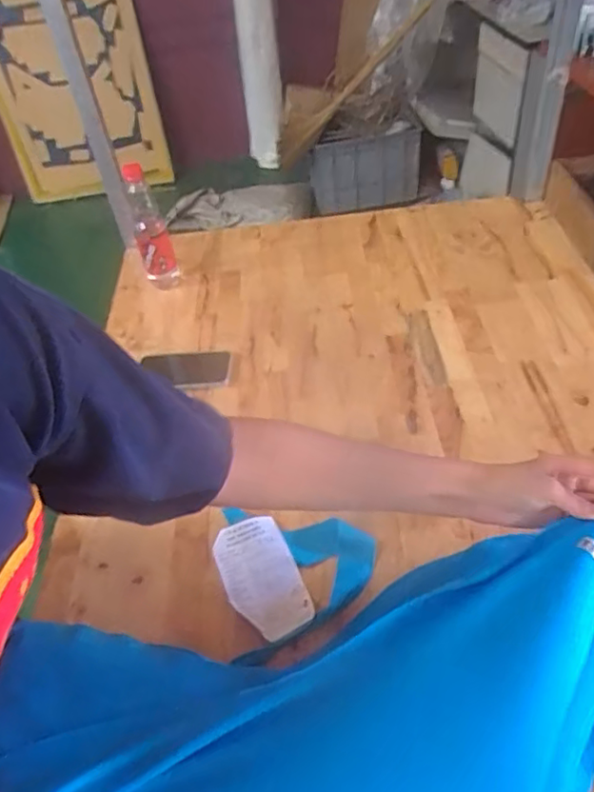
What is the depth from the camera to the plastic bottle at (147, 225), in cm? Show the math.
Opposite edges: (127, 163), (168, 287)
Physical span across the view ≈ 21.5 cm
Span in pixels = √((168 − 127)² + (287 − 163)²) = 131 px
Focal length ≈ 600 px
Distance = focal length × physical span / span in pixels = 600 × 21.5 / 131 = 98.5 cm
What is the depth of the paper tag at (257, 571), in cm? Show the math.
Opposite edges: (236, 523), (286, 637)
Physical span across the view ≈ 13.3 cm
Span in pixels = √((286 − 236)² + (637 − 523)²) = 124 px
Distance = focal length × physical span / span in pixels = 600 × 13.3 / 124 = 64.4 cm
